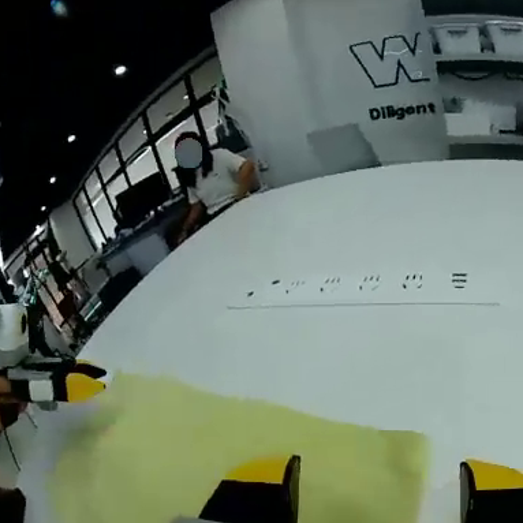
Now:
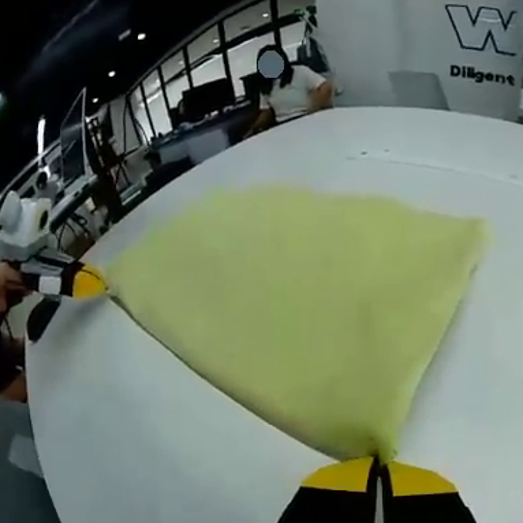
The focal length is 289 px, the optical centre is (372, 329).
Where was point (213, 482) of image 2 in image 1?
out of view
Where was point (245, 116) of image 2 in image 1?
[177, 214]
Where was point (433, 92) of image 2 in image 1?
[358, 143]
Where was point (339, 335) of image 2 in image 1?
out of view
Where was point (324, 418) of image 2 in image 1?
out of view
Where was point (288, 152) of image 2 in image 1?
[181, 296]
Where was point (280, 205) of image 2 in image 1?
[149, 440]
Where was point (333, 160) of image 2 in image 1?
[217, 314]
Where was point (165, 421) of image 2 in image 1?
out of view
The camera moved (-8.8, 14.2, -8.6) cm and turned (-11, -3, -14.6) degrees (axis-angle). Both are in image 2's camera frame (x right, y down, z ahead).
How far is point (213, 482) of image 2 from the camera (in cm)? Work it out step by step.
Match in image 1: out of view, so can't triangulate
Depth: about 11.9 cm
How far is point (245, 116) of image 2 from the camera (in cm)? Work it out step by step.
Match in image 1: (177, 214)
Lens distortion: too large to triangulate
Depth: about 146.2 cm
